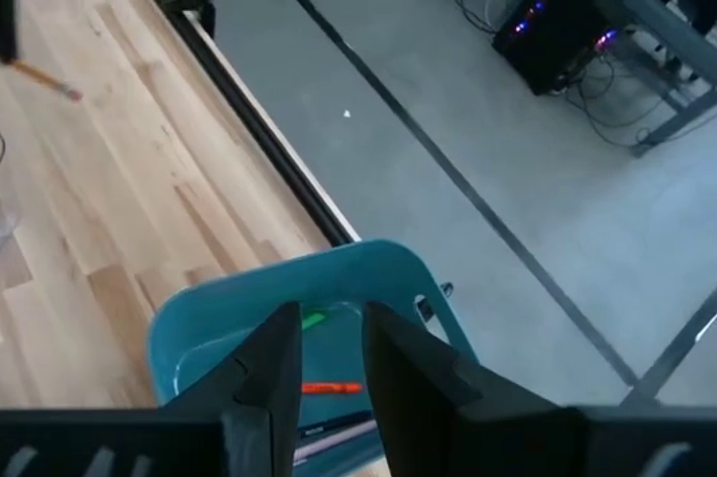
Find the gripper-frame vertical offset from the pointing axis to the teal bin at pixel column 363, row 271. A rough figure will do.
The gripper should go 14 cm down.
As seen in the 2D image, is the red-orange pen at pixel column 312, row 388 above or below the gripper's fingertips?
The red-orange pen at pixel column 312, row 388 appears below the gripper's fingertips in the 2D image.
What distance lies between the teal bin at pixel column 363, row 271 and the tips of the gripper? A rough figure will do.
Around 37 cm, I'd say.
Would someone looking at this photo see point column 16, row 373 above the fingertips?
No.
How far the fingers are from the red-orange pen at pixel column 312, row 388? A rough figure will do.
38 cm, roughly.
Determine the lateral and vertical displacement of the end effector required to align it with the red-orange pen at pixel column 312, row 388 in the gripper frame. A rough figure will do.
It's 1 cm right and 25 cm down.
